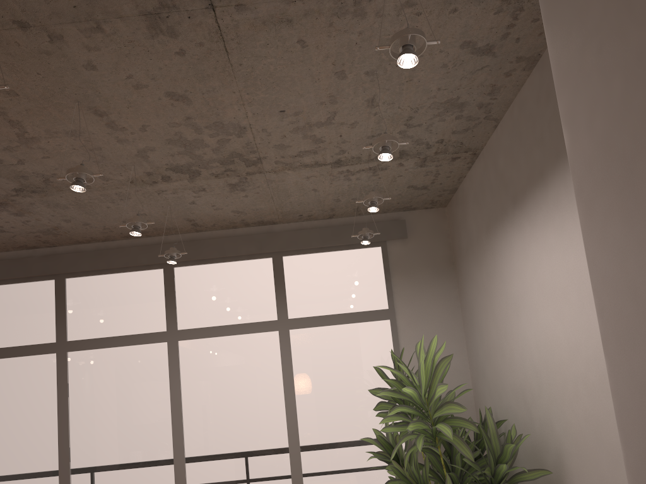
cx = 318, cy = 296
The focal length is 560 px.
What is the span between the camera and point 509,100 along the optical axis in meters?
3.29

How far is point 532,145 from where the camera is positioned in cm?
310

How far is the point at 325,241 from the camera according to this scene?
16.9 ft

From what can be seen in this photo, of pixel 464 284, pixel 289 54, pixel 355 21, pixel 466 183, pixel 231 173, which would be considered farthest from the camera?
pixel 464 284

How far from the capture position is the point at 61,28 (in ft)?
7.53

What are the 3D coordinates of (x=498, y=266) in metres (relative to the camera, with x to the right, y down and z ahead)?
(1.25, -0.20, 3.88)

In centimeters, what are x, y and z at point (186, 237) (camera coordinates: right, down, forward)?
(-125, -55, 525)

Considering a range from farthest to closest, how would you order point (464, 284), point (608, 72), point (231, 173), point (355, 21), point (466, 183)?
point (464, 284) → point (466, 183) → point (231, 173) → point (355, 21) → point (608, 72)

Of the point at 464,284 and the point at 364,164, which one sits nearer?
the point at 364,164

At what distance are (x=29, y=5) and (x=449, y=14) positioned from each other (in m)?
1.72

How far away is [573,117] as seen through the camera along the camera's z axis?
1.11 metres

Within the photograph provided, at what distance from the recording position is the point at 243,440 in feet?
16.2

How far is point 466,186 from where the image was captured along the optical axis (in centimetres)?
448

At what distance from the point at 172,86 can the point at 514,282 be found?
236 centimetres

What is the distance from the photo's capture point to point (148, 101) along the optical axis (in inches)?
114

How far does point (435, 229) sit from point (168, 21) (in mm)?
3398

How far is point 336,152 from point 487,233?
1256 mm

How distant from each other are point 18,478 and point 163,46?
414 cm

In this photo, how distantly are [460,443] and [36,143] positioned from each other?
3011mm

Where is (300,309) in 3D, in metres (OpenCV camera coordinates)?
(-0.17, 0.13, 5.10)

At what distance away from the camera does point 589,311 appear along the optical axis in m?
2.62

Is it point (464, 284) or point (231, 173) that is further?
point (464, 284)

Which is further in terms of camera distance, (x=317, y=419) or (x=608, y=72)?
(x=317, y=419)
